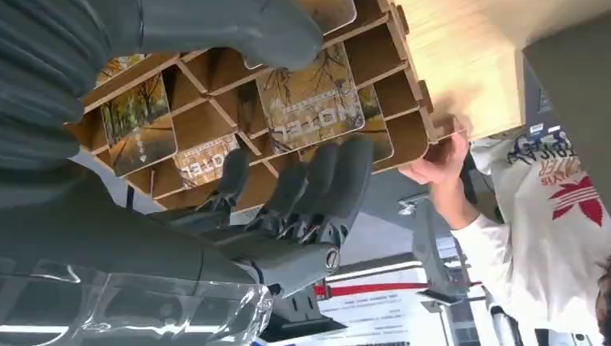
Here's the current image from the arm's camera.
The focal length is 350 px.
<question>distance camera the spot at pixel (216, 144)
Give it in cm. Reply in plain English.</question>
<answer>The estimated depth of the spot at pixel (216, 144) from the camera is 22.7 centimetres.</answer>
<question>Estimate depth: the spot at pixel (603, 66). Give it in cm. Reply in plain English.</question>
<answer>The spot at pixel (603, 66) appears at a camera distance of 27.4 centimetres.</answer>
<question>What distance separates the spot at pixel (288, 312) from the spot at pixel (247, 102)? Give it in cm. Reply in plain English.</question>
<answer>A straight line from the spot at pixel (288, 312) to the spot at pixel (247, 102) would be 114.0 centimetres long.</answer>
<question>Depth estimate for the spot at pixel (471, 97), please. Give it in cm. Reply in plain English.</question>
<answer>From the lens, the spot at pixel (471, 97) is about 41.6 centimetres away.</answer>
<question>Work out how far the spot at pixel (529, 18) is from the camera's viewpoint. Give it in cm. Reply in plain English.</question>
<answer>In this image, the depth of the spot at pixel (529, 18) is roughly 29.7 centimetres.</answer>
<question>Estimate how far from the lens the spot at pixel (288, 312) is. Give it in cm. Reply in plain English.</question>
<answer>From where the picture was taken, the spot at pixel (288, 312) is about 122.1 centimetres away.</answer>
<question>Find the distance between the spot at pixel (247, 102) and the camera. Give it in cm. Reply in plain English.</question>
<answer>Relative to the camera, the spot at pixel (247, 102) sits at a depth of 21.2 centimetres.</answer>
